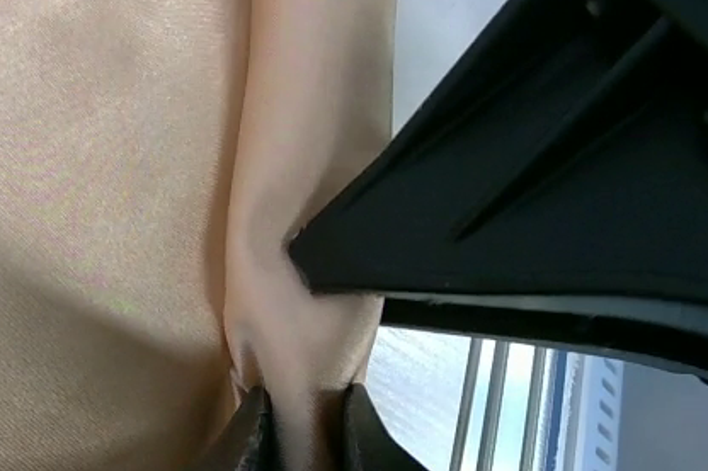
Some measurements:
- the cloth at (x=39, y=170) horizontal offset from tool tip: Left 1.9 in.
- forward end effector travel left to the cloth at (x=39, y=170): 0.7 in.
